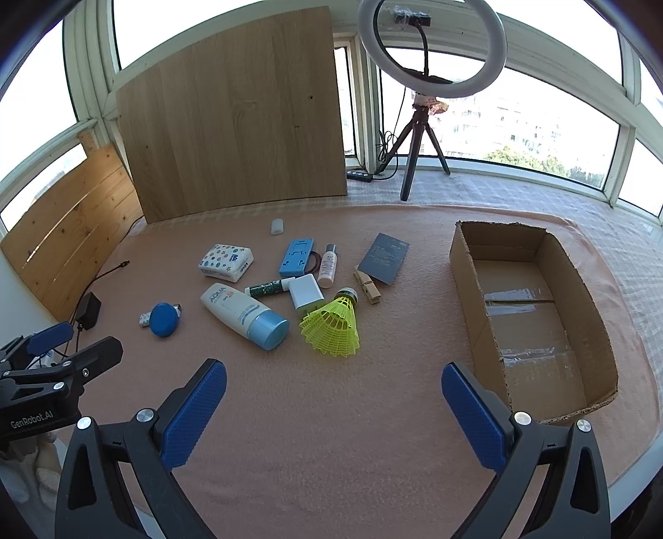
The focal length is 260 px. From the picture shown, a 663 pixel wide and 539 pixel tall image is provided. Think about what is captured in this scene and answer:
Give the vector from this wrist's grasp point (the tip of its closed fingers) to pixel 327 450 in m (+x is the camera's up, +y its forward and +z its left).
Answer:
(-0.114, 0.073, 0.006)

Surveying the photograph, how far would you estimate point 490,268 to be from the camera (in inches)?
12.41

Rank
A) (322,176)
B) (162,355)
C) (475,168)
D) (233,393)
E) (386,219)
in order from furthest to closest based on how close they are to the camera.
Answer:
(475,168) > (322,176) > (386,219) > (162,355) > (233,393)

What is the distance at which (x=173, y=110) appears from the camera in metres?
0.374

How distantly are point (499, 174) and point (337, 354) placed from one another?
616mm

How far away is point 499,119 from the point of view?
0.443 metres

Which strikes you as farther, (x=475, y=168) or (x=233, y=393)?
(x=475, y=168)

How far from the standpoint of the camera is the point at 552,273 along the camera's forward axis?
0.877 feet

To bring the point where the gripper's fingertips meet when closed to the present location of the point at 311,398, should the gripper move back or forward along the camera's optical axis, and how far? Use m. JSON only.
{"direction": "forward", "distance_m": 0.110}

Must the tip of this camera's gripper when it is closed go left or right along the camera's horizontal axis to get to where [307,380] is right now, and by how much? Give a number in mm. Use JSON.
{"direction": "left", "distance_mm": 28}

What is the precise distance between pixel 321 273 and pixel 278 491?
256mm

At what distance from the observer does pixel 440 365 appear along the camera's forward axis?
244 millimetres

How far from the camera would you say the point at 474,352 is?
236 millimetres

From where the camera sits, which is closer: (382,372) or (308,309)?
(382,372)

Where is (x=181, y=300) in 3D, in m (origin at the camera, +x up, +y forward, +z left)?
(-0.020, 0.349, 0.236)

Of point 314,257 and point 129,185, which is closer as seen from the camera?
point 314,257

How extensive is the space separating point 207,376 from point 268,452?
0.557ft

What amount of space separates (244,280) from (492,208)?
1.547 ft

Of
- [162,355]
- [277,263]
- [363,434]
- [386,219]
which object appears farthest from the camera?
[386,219]

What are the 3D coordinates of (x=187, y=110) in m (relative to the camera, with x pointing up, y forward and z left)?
(0.375, 0.378, 0.307)

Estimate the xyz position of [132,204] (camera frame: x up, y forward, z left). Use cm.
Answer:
(24.9, 56.4, 60.0)

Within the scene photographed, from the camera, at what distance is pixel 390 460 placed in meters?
0.189

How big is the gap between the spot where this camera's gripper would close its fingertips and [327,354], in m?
0.146

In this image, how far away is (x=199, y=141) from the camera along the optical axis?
0.425m

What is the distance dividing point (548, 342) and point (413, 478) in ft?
0.744

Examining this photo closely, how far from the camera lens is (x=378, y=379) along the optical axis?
245mm

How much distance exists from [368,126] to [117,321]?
62.8 cm
